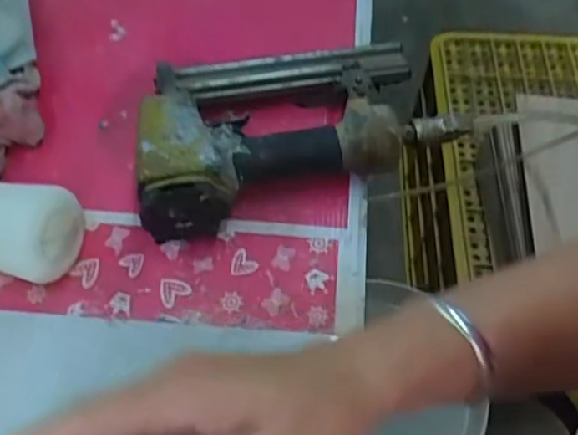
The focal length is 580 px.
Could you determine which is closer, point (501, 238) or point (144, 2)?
point (144, 2)

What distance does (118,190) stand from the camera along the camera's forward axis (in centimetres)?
44.9

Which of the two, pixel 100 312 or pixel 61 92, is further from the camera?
pixel 61 92

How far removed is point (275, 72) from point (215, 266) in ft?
0.537

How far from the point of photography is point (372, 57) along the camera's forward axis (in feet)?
1.583

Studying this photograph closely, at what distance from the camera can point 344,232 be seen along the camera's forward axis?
1.401ft

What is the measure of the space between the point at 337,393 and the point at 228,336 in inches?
5.98

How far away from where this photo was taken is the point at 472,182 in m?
0.805

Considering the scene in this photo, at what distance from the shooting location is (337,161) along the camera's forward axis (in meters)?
0.432

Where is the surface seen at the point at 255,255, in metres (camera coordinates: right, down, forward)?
(-0.024, 0.027, 0.420)

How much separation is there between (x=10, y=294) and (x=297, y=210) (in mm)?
213

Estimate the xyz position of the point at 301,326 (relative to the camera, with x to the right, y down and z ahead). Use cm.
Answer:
(0.8, 7.4, 39.6)

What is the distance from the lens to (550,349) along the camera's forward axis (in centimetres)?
28.3

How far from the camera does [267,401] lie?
0.744 feet

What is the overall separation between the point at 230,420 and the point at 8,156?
1.136 ft

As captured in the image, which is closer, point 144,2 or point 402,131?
point 402,131

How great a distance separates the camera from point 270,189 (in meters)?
0.427

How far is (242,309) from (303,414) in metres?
0.179

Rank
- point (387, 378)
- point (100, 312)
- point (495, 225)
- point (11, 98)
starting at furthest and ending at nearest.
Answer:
point (495, 225), point (11, 98), point (100, 312), point (387, 378)

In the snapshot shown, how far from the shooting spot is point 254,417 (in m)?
0.221

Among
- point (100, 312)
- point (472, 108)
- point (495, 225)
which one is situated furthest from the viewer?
point (472, 108)

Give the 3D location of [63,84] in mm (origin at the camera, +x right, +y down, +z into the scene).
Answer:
(-199, -117, 518)

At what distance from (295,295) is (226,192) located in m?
0.085
